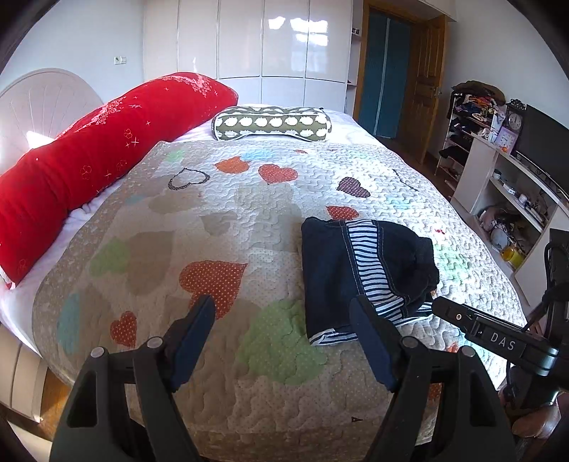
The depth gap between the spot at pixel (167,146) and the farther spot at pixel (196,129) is 9 inches.
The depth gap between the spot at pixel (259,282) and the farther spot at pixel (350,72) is 72 inches.
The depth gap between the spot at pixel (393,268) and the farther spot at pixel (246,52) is 51 inches.
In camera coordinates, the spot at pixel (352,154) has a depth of 24 inches.
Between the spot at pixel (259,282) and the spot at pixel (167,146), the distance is 25 inches.
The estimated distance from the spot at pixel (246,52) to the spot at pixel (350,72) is 52 inches.
